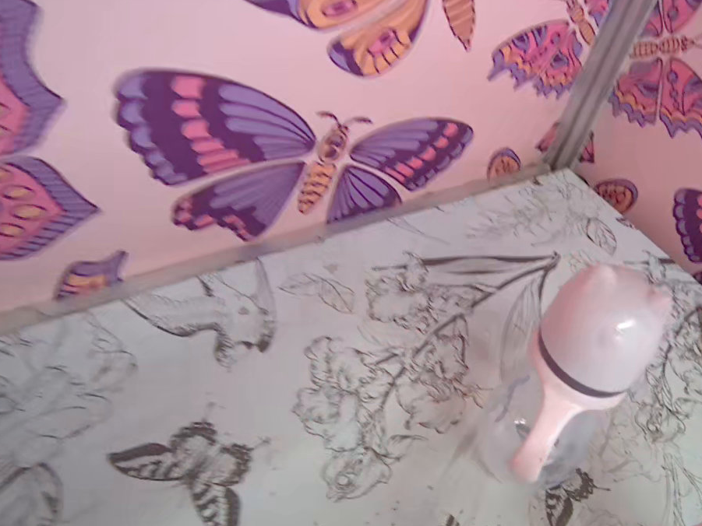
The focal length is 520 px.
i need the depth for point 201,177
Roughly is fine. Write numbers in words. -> Forty-eight centimetres.
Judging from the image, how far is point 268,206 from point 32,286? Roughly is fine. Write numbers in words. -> Nineteen centimetres.
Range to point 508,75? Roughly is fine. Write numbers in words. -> Sixty-one centimetres.
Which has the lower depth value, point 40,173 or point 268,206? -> Point 40,173.
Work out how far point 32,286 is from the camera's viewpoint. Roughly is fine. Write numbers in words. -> Forty-six centimetres.
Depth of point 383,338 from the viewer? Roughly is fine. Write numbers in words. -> Forty-seven centimetres.
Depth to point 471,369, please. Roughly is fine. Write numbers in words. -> Forty-five centimetres.
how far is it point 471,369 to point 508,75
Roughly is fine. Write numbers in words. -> Thirty-four centimetres.
